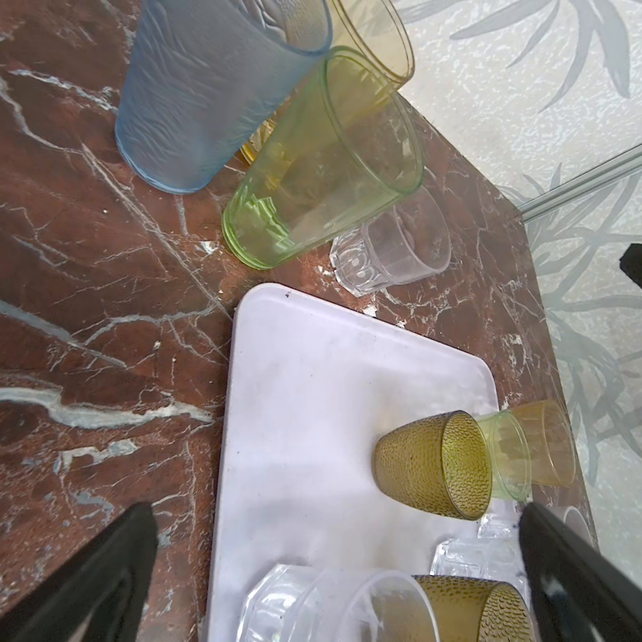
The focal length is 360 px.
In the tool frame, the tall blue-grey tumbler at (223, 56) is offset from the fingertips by 53 mm to the left, 114 mm up and 135 mm forward.
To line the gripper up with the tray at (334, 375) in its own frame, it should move 5 mm to the left and 95 mm down.
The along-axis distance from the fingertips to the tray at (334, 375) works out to 197 mm.
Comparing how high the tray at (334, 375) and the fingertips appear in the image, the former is higher.
